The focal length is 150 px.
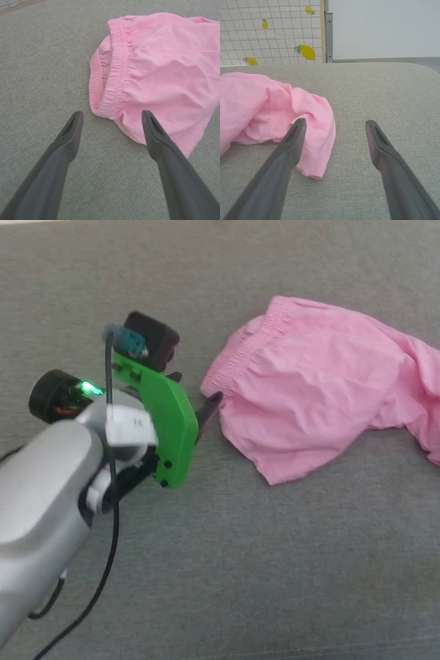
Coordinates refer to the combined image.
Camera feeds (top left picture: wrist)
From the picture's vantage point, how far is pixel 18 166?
15.0 centimetres

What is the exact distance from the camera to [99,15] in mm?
248

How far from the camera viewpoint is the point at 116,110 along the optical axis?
0.163 m

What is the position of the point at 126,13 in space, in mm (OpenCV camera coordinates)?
(29, -173, 258)

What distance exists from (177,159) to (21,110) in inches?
6.66

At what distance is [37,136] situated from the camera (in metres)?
0.163

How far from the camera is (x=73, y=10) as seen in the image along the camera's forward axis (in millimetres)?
248

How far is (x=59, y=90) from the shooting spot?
0.185 m

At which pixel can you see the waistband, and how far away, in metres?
(119,76), 0.155 metres

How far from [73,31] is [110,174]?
21.1cm

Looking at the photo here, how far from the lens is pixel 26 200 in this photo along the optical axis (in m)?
0.053

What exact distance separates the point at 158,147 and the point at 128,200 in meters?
0.107

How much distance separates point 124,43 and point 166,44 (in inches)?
1.83

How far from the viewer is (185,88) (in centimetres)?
16.4

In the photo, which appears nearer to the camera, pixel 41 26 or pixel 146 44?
pixel 146 44

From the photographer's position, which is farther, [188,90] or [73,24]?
[73,24]

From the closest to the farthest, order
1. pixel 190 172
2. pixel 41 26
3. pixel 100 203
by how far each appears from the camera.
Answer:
pixel 190 172 → pixel 100 203 → pixel 41 26

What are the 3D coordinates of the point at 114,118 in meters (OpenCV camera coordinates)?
(0.005, 0.009, 0.169)
